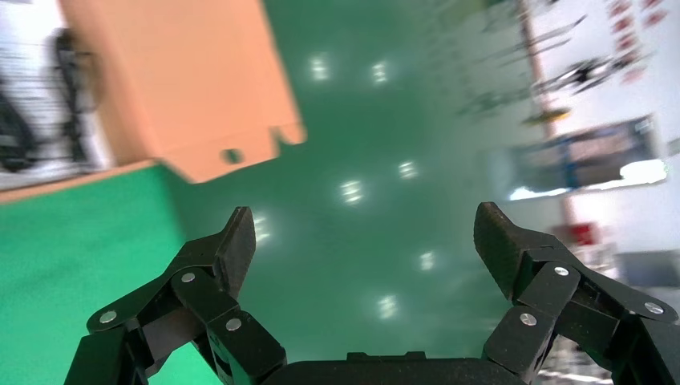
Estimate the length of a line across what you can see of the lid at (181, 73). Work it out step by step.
Actual size ≈ 23.6 cm
Edges: (101, 101), (273, 43)
Apparent size = √((273 - 101)² + (101 - 43)²) = 182 px
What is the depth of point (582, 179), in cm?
442.0
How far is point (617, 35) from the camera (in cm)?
401.5
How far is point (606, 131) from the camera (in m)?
4.219
